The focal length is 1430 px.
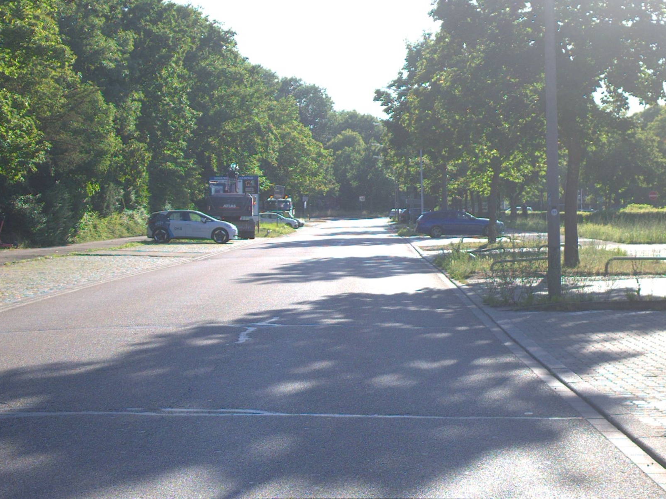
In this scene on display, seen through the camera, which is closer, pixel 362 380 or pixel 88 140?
pixel 362 380

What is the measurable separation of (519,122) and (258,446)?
26.2 meters

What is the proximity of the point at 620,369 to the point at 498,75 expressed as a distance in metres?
19.0

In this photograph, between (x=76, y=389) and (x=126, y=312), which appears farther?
(x=126, y=312)

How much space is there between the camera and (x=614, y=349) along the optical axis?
1506 centimetres

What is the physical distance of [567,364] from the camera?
1377 centimetres

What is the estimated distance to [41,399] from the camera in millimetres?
11358

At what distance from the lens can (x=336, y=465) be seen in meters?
8.44

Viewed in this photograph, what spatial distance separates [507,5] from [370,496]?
2346cm

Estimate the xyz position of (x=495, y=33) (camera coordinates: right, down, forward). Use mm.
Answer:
(3594, -4744, 31424)

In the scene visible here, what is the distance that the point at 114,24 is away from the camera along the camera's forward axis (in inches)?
3093

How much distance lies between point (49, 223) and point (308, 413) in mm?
46965

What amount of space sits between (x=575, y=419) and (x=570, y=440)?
0.97m

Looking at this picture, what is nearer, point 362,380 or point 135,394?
point 135,394

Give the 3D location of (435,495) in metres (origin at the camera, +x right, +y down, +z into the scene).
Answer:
(0.54, 1.30, 7.57)

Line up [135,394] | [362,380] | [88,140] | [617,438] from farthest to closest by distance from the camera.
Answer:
1. [88,140]
2. [362,380]
3. [135,394]
4. [617,438]

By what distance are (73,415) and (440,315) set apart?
10125 mm

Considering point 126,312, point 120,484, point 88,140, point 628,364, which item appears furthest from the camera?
point 88,140

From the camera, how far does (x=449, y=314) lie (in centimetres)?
2027

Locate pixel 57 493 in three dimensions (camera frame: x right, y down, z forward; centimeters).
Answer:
(-146, 129, 756)

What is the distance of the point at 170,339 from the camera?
16.2 m

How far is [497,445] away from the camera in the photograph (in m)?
9.19

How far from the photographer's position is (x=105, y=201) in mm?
63398
